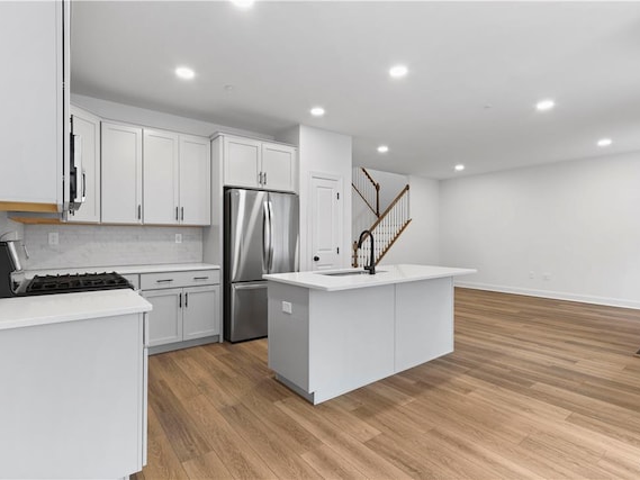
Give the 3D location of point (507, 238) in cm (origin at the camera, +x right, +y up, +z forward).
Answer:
(420, 3, 782)

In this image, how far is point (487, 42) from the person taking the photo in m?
2.67

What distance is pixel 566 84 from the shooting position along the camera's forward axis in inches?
134

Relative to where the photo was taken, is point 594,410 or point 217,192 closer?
point 594,410

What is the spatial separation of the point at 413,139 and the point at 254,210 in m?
2.83

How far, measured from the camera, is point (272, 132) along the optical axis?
5011mm

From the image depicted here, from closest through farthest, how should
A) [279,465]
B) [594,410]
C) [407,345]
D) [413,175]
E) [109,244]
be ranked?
[279,465], [594,410], [407,345], [109,244], [413,175]

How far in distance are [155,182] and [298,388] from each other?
273 cm

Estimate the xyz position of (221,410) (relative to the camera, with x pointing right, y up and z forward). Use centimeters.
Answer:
(-70, -121, 249)

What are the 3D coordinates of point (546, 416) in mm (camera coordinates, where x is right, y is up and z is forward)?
(1573, -1228, 2431)

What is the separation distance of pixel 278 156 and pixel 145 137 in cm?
154

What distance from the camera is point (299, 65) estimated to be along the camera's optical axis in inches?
121

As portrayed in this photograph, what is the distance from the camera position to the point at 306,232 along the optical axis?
473cm

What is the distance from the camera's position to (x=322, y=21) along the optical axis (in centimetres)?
245

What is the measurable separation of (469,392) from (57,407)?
2.70 metres

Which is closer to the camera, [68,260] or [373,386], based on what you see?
[373,386]

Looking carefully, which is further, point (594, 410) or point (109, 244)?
point (109, 244)

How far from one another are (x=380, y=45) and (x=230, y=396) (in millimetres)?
2966

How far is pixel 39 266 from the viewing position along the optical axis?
3.54 m

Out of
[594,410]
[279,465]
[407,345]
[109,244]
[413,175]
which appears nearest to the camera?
[279,465]

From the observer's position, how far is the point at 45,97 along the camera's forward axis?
1509 millimetres

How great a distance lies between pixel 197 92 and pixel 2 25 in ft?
7.61

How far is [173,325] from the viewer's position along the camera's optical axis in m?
3.80
